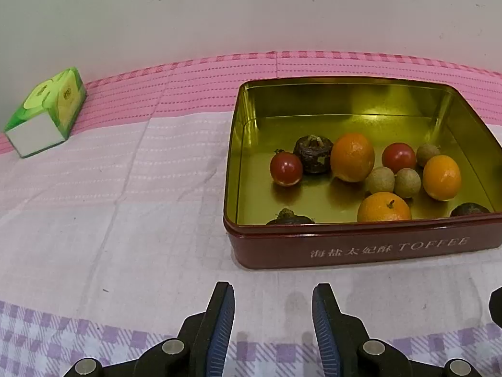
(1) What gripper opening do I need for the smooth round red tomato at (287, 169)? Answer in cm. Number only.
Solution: 2.7
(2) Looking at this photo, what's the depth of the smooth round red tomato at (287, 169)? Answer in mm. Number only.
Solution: 233
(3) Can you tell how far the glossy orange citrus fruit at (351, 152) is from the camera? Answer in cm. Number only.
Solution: 22.1
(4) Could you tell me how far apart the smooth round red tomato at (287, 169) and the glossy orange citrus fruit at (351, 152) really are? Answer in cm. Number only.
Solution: 5.2
